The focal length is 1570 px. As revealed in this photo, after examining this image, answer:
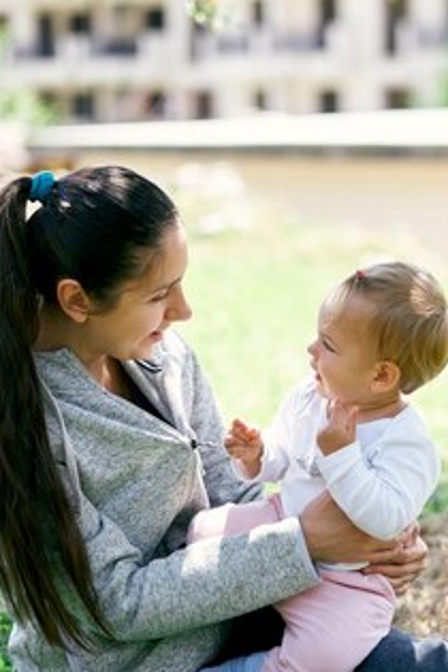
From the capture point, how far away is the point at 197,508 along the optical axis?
319cm

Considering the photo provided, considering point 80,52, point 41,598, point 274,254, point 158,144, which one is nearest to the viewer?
point 41,598

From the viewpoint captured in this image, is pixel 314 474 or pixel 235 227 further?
pixel 235 227

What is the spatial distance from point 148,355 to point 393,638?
0.72m

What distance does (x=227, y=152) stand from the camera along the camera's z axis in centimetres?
1487

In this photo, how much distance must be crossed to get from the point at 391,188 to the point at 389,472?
10620mm

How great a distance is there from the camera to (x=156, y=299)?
293cm

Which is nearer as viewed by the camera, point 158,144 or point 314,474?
point 314,474

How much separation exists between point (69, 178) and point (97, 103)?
4116cm

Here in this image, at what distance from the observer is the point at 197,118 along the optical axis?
4132 cm

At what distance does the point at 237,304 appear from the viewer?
9886mm

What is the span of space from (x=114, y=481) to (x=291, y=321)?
6318mm

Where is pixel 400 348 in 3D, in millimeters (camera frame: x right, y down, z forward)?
(331, 24, 2950)

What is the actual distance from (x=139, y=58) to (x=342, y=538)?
130 feet

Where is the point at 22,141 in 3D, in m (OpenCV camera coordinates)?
(-2.39, -2.30, 18.70)

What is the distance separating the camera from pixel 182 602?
9.33 feet

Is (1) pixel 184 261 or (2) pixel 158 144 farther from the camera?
(2) pixel 158 144

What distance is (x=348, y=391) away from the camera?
2997 millimetres

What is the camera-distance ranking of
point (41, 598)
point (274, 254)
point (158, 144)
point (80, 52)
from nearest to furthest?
1. point (41, 598)
2. point (274, 254)
3. point (158, 144)
4. point (80, 52)

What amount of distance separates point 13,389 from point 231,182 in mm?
11998

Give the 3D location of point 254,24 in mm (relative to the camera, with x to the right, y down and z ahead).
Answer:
(770, -7784, 39104)

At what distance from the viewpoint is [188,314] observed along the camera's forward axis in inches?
116

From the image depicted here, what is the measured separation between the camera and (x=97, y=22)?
43.6m
